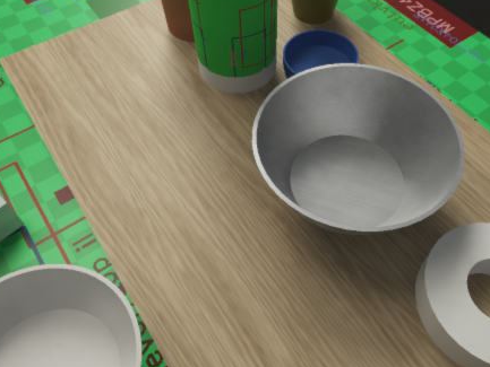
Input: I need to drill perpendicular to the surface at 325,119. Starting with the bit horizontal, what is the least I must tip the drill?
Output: 27°
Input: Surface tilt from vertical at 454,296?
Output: 90°
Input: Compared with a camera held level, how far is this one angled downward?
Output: 57°
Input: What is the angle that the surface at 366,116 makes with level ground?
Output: 63°
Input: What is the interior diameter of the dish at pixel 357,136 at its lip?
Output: 10.4 cm
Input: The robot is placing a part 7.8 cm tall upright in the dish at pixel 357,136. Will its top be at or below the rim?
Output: no
